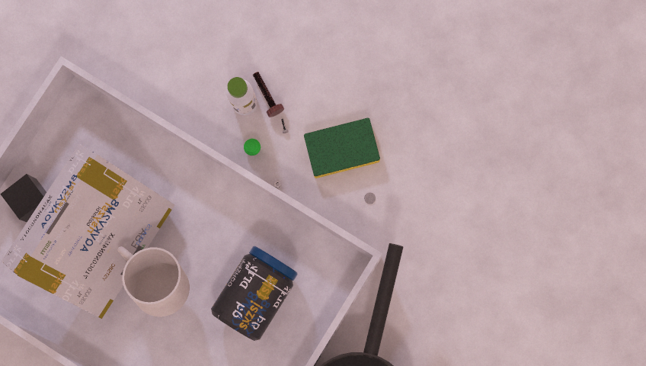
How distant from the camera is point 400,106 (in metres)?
1.716

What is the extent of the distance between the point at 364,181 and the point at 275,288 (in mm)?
239

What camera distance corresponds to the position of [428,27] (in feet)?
5.690

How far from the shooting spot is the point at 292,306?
166.9cm

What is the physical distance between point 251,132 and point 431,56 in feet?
1.053

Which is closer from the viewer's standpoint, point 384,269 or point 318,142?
point 384,269

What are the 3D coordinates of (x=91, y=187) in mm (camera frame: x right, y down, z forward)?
(-344, 7, 1559)

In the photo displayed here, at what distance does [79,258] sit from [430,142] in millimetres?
585

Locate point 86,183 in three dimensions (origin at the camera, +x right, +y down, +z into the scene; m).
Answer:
(-0.350, 0.001, 1.551)

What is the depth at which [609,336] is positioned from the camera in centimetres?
164.6

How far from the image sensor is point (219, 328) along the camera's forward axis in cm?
166.8

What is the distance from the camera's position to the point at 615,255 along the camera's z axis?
1.665 meters

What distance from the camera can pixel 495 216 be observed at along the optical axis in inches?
66.21

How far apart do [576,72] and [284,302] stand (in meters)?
0.604

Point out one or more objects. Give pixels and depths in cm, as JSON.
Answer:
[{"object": "block", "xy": [24, 197], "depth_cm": 165.9}, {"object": "sponge", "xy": [342, 148], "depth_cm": 168.2}]

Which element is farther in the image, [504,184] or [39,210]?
[504,184]

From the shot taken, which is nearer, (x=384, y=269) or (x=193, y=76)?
(x=384, y=269)

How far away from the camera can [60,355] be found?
62.95 inches
